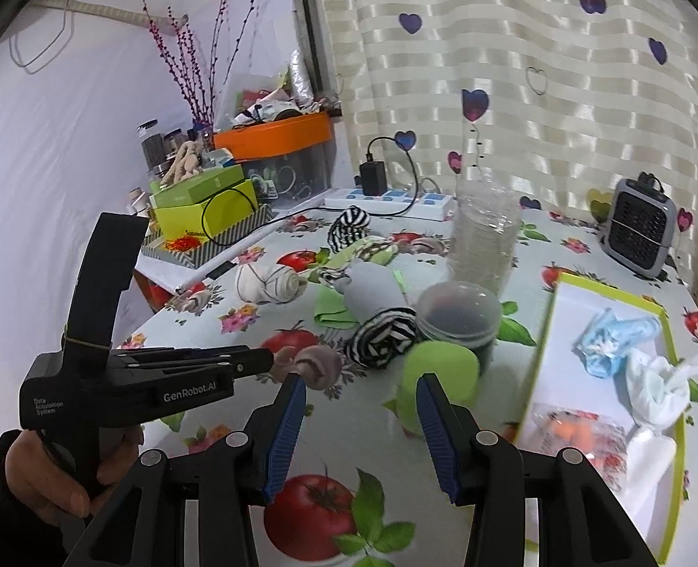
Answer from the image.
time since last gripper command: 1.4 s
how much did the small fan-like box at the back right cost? can't tell from the photo
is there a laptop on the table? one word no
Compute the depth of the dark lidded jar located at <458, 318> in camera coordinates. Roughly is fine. 0.21 meters.
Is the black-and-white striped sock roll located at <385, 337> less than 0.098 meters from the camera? No.
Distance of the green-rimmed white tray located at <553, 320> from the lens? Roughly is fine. 0.26 meters.
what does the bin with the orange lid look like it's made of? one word plastic
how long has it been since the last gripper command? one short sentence It's been 1.4 s since the last gripper command.
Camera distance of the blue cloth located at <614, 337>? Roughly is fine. 0.17 meters.
